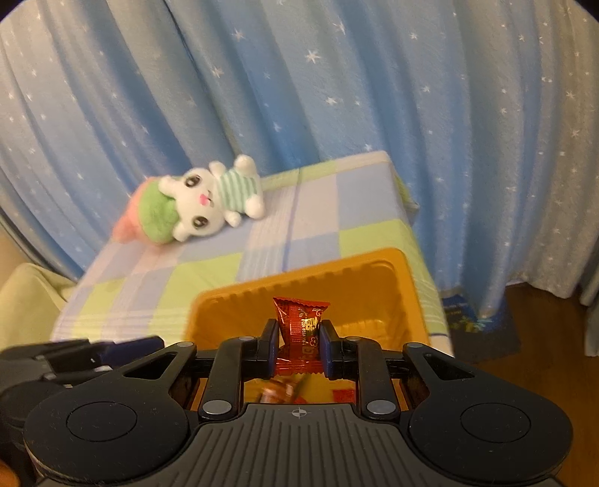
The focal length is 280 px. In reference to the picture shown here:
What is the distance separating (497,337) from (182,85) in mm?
1254

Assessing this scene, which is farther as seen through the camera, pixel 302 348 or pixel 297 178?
pixel 297 178

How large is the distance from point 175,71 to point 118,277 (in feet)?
1.534

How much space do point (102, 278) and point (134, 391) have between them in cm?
68.2

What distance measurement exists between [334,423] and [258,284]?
0.723 feet

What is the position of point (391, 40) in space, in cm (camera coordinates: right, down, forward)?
(19.6, -46.1, 43.5)

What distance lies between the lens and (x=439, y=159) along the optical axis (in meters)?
0.615

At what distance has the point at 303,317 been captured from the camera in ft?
0.472

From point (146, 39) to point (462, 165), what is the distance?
2.616 ft

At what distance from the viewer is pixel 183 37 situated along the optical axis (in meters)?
0.424

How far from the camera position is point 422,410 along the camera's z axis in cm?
5.3

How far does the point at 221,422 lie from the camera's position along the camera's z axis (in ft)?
0.172

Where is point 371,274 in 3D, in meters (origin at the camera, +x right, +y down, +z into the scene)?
(0.065, 0.013, 0.242)

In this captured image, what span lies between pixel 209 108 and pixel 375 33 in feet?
1.308

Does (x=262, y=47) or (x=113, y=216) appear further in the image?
(x=113, y=216)

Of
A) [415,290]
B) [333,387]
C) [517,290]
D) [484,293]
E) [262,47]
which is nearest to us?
[415,290]

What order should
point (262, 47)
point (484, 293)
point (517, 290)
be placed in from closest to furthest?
point (262, 47) → point (484, 293) → point (517, 290)

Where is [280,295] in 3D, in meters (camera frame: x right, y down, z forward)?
(-0.016, 0.033, 0.264)

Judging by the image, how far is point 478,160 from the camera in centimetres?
57.2

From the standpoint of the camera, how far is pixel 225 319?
0.947 feet

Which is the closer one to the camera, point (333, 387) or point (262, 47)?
point (333, 387)

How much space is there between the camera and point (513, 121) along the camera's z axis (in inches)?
15.84

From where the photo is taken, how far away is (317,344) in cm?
13.8
